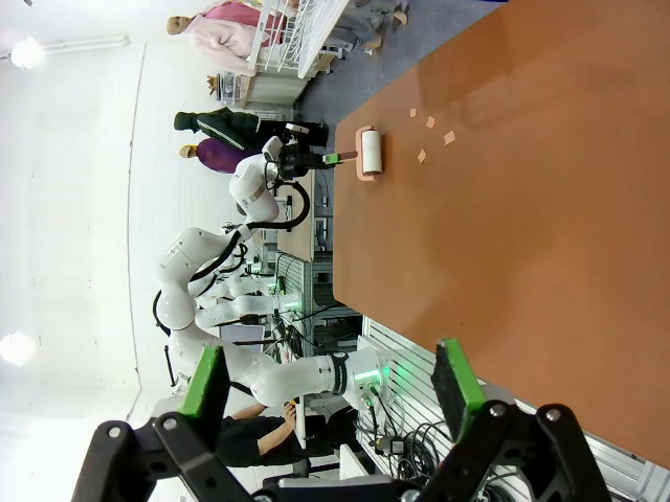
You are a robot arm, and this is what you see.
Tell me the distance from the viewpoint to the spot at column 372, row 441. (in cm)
~113.7 centimetres.

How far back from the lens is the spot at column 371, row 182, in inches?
~41.7 inches.

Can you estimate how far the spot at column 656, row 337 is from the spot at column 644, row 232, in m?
~0.111 metres.

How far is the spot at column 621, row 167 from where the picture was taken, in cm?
~32.9 centimetres.

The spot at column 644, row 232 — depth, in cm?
~30.5 centimetres.

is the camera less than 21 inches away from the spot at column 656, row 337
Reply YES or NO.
YES.

